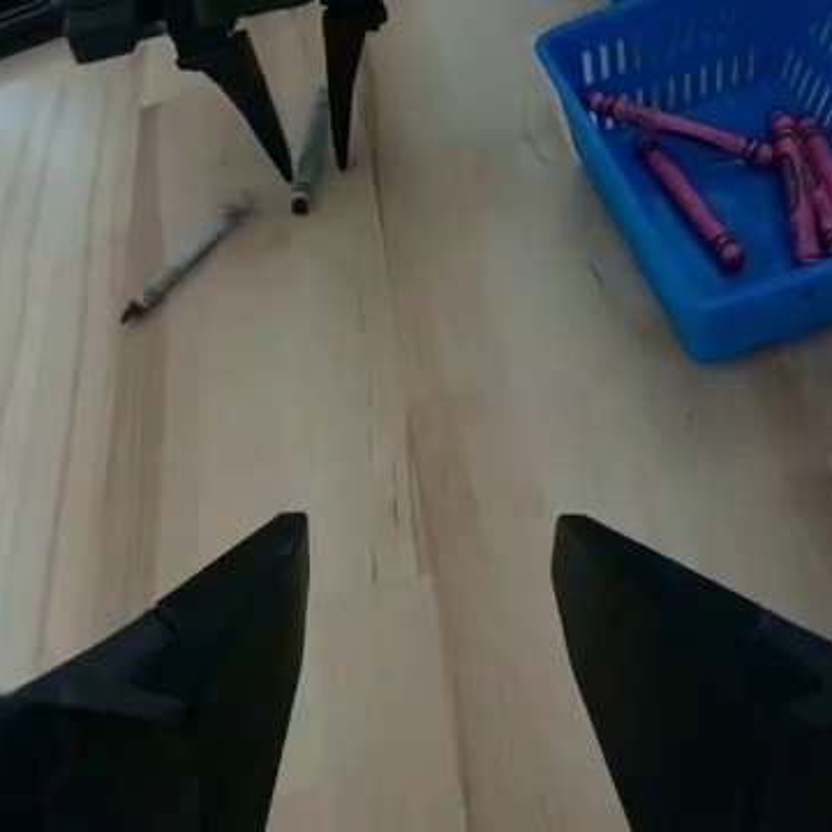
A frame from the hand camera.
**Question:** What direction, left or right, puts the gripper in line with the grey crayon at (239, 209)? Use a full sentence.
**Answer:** For alignment with the grey crayon at (239, 209), the direction of travel is left.

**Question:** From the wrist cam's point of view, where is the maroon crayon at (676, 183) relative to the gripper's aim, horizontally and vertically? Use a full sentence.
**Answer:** To point right at the maroon crayon at (676, 183), I need to shift 11.5cm right and 4.3cm up.

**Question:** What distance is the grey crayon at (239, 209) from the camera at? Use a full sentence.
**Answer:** The estimated depth of the grey crayon at (239, 209) from the camera is 39.3cm.

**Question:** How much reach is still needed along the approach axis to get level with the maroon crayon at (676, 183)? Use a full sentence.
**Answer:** Counting only the direction the gripper points, the maroon crayon at (676, 183) is ahead of the jaw tips by 22.7cm.

